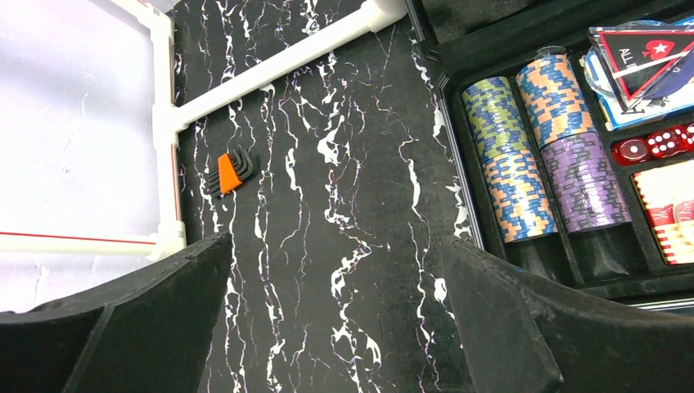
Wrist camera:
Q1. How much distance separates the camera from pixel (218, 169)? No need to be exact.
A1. 18 in.

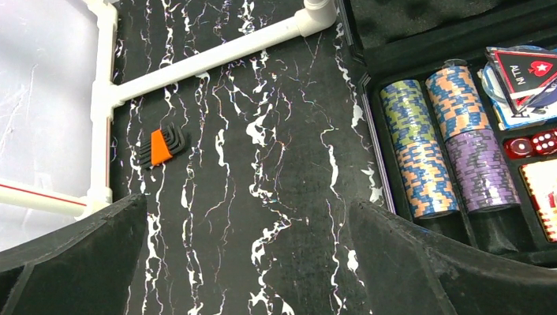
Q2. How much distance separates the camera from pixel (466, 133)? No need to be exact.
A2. 12 in.

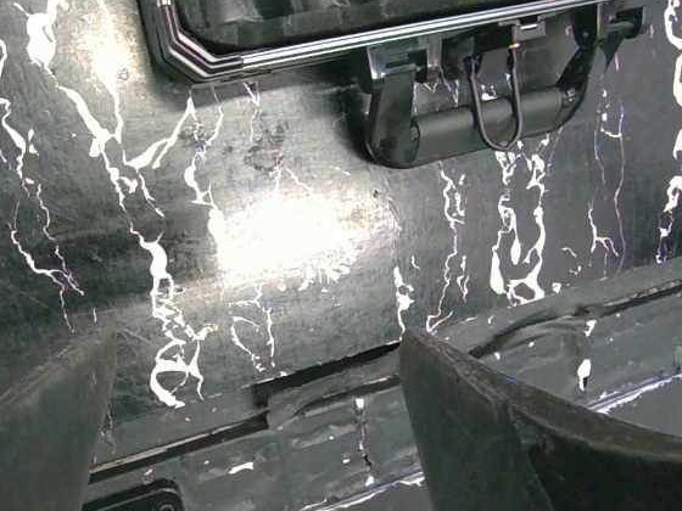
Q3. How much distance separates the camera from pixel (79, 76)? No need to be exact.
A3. 9 in.

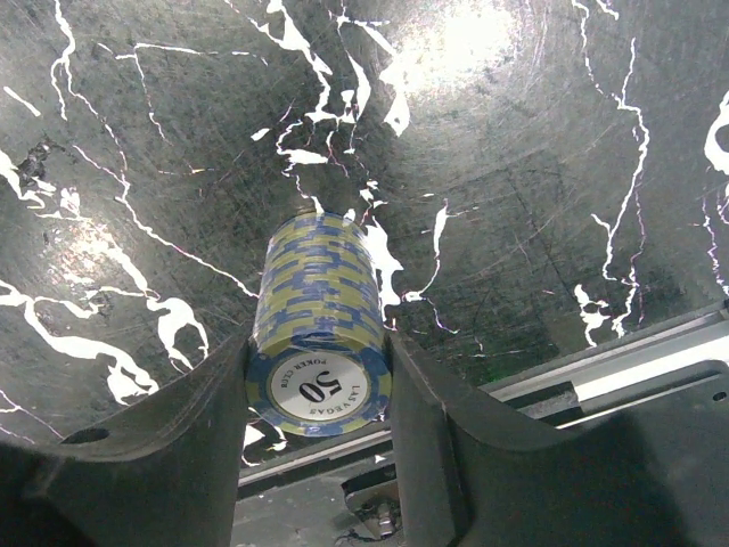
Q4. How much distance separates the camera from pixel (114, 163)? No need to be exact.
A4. 6 in.

